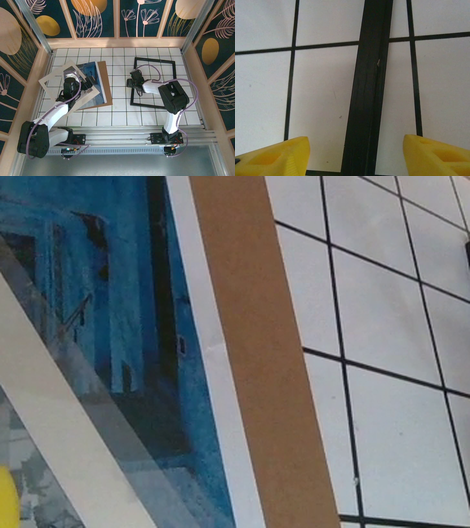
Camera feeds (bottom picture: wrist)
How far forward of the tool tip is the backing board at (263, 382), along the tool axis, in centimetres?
17.4
